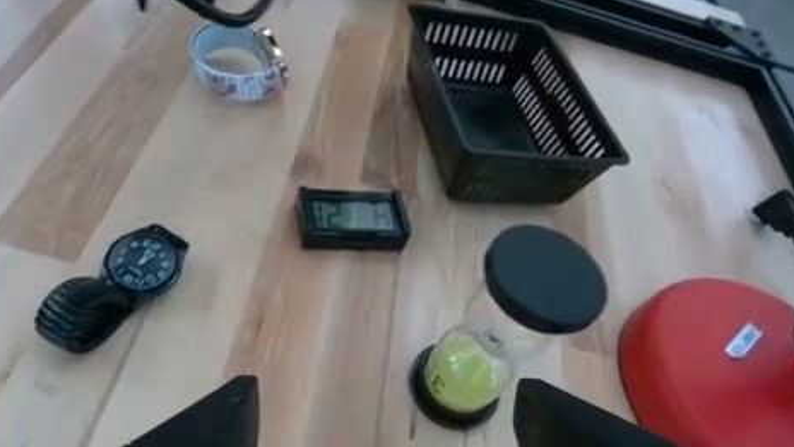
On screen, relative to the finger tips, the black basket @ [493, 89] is higher.
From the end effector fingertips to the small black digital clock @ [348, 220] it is 8.7 in.
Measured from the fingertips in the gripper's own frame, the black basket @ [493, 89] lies 4.5 in to the right, 2.4 in up and 15.1 in forward.
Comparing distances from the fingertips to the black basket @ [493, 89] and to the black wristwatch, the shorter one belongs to the black wristwatch.
